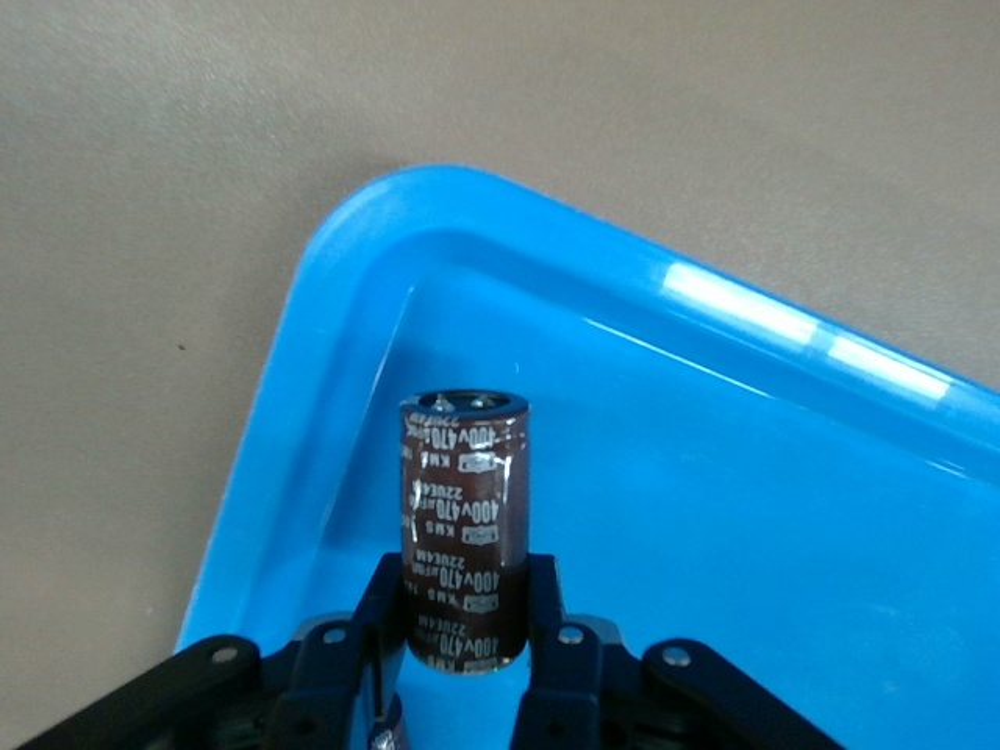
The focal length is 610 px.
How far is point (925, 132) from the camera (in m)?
0.161
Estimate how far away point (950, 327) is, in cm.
17.4
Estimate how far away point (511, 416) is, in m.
0.136
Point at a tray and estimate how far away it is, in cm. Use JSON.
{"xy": [769, 488], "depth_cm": 18.3}
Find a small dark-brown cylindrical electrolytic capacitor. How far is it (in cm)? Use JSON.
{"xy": [463, 436], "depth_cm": 13.2}
